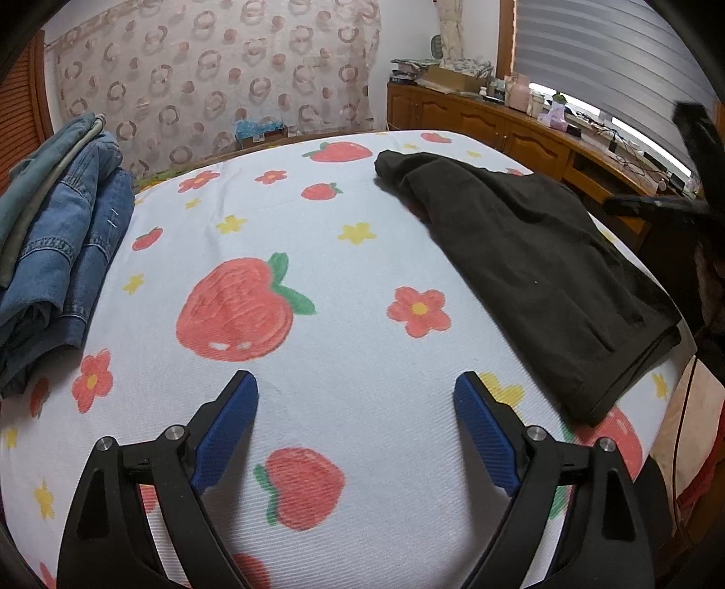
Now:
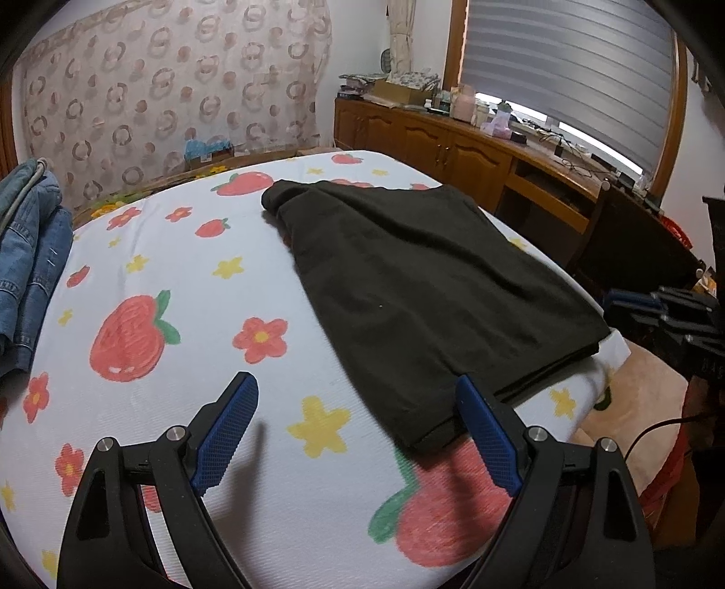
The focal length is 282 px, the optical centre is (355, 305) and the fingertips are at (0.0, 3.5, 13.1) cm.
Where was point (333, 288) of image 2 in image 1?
[489, 261]
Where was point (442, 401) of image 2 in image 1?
[603, 372]
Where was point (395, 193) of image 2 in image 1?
[498, 175]
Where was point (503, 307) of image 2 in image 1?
[618, 288]
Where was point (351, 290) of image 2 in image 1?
[506, 264]
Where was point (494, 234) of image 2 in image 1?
[589, 220]
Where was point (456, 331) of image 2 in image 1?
[595, 308]
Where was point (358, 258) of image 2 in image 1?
[500, 233]
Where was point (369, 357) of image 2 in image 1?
[538, 331]
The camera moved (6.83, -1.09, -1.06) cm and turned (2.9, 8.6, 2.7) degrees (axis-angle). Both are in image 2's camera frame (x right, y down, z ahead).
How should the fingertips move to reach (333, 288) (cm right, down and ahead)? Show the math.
In image 1: (489, 261)
Lens distortion: too large to triangulate
Depth ≈ 17.9 cm
Right of the camera = (x − centre x) × depth ÷ focal length = (333 − 355) × 17.9 ÷ 282 = -1.4 cm
Down from the camera = (y − centre y) × depth ÷ focal length = (288 − 305) × 17.9 ÷ 282 = -1.1 cm
Offset = (right, down, depth) − fingertips = (-1.4, -1.1, 17.9) − (0.0, 3.5, 13.1) = (-1.4, -4.6, 4.8) cm
Is that point where the fingertips would close? no
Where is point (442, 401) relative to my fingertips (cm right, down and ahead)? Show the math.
In image 1: (603, 372)
Lens distortion: too large to triangulate
Depth ≈ 11.8 cm
Right of the camera ≈ 4.0 cm
Down from the camera ≈ 4.3 cm
Offset = (right, down, depth) − fingertips = (4.0, 4.3, 11.8) − (0.0, 3.5, 13.1) = (4.0, 0.8, -1.3) cm
Is that point where the fingertips would close? maybe
